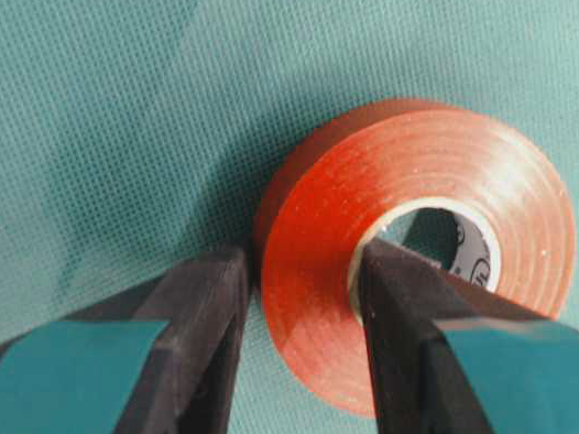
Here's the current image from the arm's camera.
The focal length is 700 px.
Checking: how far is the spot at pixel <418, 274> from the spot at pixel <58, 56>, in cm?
~8.4 cm

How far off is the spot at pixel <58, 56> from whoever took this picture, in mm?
~143 mm

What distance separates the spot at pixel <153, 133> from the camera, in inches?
~6.0 in

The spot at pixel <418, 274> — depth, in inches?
~5.0 in

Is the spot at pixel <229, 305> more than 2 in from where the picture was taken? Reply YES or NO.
YES

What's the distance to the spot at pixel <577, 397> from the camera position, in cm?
~7.5 cm

